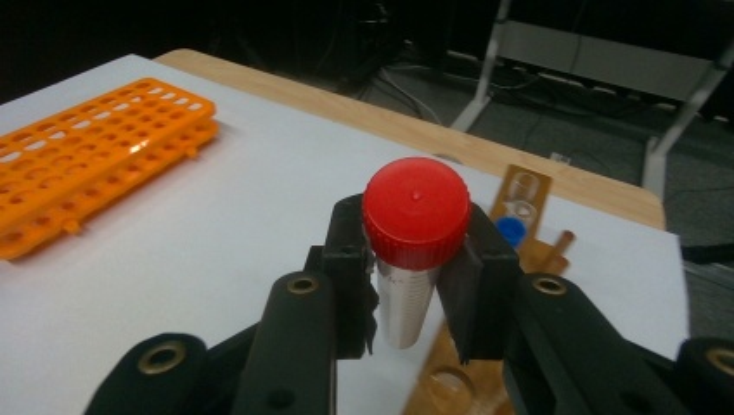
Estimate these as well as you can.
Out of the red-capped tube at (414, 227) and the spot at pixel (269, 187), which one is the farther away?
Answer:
The spot at pixel (269, 187), it's more distant.
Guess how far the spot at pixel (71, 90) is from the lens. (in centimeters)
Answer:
Around 52.8cm.
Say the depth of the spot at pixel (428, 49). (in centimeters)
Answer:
Roughly 180.3cm from the viewpoint.
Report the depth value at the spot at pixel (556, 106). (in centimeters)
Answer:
It's 179.7cm away.
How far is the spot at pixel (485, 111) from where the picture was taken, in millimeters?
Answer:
Around 1736mm.
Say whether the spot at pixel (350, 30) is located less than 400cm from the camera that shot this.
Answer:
Yes.
